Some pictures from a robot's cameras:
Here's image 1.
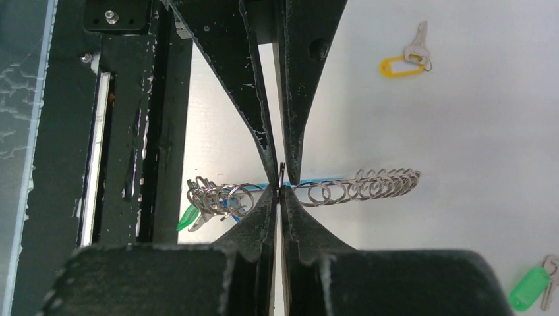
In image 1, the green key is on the right.
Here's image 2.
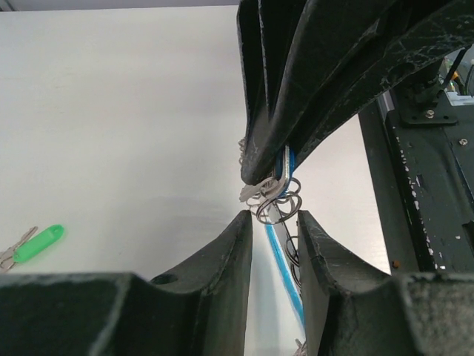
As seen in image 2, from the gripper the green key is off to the left.
